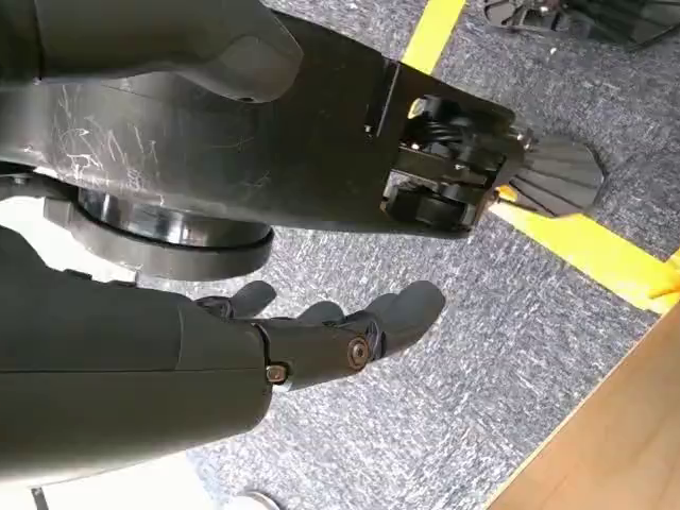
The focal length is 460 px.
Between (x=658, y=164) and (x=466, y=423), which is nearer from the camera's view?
(x=658, y=164)

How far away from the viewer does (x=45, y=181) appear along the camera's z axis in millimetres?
263

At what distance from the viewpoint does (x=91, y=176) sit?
222mm

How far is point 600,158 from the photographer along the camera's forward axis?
64.7 cm

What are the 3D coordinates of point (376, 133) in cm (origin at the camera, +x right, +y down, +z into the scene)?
(2.0, -6.9, 26.2)

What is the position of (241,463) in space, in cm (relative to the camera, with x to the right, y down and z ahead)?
(-29.8, 63.1, 136.3)

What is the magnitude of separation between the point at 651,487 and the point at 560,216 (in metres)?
0.489

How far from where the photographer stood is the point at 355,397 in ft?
3.328

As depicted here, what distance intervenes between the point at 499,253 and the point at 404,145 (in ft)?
1.739

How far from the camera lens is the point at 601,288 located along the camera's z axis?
2.178ft

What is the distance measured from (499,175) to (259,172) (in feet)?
0.535

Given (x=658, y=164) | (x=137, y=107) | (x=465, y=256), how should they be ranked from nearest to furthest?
(x=137, y=107), (x=658, y=164), (x=465, y=256)

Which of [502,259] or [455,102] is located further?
[502,259]

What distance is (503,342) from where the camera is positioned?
77.3cm

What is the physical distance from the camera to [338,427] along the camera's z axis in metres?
1.064

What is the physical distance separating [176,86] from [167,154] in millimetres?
32

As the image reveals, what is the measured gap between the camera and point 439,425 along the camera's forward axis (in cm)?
87.7

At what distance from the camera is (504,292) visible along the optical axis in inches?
29.94

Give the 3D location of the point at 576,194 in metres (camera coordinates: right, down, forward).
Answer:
(0.327, -0.083, 0.655)

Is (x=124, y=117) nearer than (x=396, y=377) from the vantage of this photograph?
Yes

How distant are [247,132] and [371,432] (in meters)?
0.893

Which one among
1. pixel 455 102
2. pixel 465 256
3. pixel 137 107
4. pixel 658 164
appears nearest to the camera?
pixel 137 107

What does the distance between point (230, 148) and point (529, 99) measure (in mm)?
609
